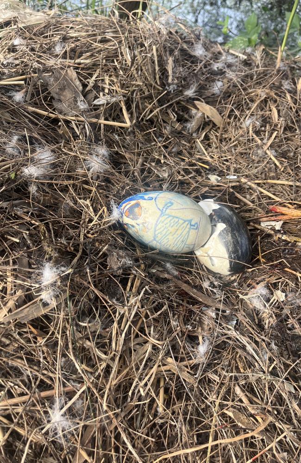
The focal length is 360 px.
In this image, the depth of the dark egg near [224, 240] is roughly 41.3 centimetres.
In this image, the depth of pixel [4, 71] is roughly 44.9 centimetres.
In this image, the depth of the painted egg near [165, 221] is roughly 39.3 centimetres.
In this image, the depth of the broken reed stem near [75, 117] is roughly 44.8 centimetres.
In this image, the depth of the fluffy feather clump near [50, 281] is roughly 36.4 centimetres.
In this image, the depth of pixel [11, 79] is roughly 44.3 centimetres.
